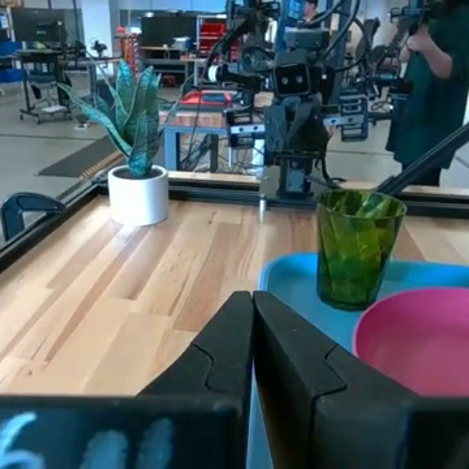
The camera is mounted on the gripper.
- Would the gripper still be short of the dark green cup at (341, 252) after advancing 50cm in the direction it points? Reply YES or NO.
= NO.
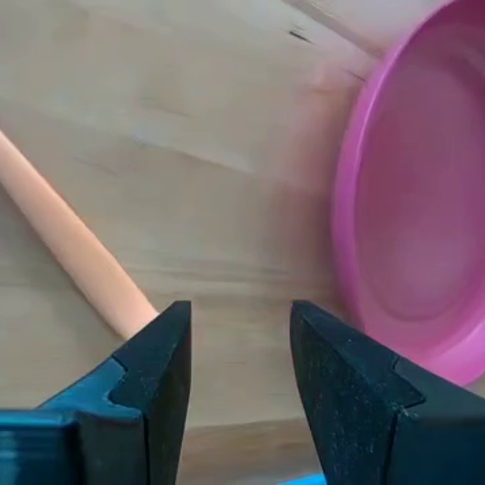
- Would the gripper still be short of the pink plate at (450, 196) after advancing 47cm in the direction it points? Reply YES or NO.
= NO.
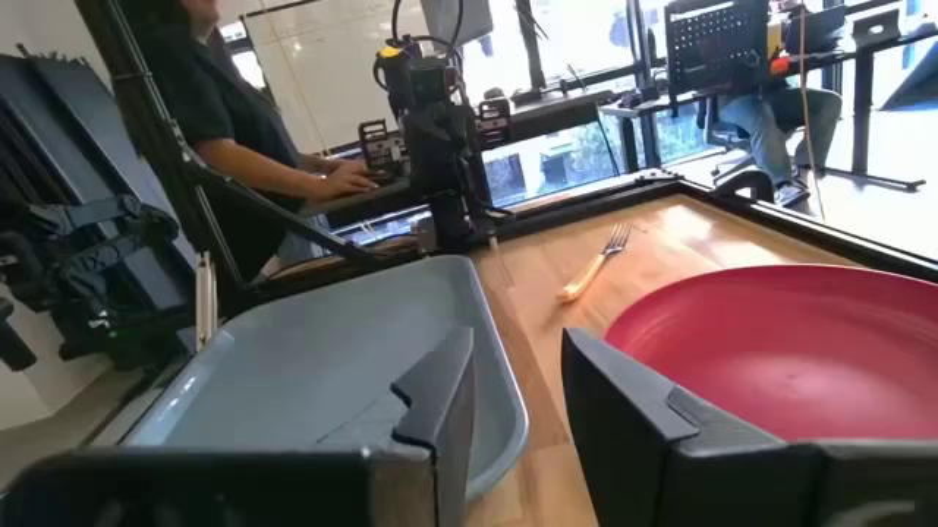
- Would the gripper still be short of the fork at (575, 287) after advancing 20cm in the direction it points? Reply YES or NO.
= YES.
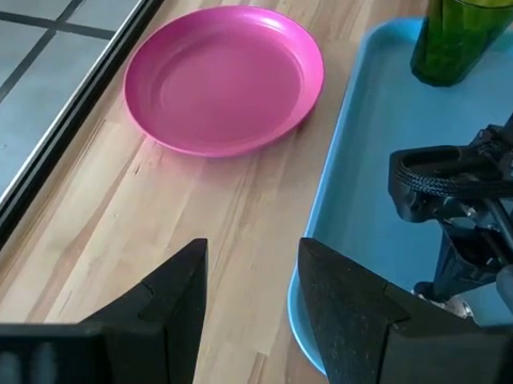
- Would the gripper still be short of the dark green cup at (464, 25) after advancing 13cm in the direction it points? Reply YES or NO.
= YES.
